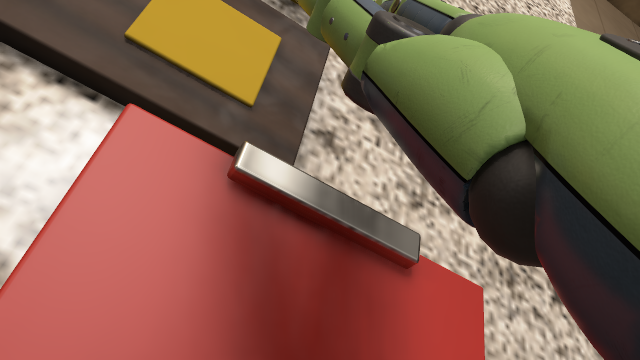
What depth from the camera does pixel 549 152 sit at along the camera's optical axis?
72 millimetres

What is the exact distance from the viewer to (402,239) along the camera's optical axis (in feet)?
0.697

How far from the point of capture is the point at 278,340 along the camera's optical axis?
0.169m

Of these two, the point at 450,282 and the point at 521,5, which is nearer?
the point at 450,282

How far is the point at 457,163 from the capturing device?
85mm

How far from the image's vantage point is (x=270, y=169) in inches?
7.65

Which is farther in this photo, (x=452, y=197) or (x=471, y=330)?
(x=471, y=330)

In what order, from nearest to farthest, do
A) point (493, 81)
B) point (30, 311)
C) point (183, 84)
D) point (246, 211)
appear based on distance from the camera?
point (493, 81)
point (30, 311)
point (246, 211)
point (183, 84)

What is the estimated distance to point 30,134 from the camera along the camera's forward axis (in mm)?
243

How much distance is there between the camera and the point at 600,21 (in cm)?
429.4

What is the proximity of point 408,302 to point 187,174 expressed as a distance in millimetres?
105

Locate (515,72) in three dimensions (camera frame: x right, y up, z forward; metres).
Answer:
(0.035, 0.019, 0.087)

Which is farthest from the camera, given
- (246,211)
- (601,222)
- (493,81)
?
(246,211)

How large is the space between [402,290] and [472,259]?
0.177 metres

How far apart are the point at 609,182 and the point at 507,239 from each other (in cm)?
2.0

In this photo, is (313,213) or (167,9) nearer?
(313,213)

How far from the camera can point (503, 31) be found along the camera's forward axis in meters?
0.100

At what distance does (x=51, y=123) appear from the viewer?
0.826 ft

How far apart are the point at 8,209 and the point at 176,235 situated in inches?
4.14

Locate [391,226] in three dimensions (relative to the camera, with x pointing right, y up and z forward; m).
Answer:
(0.031, -0.020, 0.213)

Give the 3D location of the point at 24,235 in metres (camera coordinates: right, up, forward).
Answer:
(-0.132, -0.025, 0.219)

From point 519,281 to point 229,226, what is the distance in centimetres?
28.2
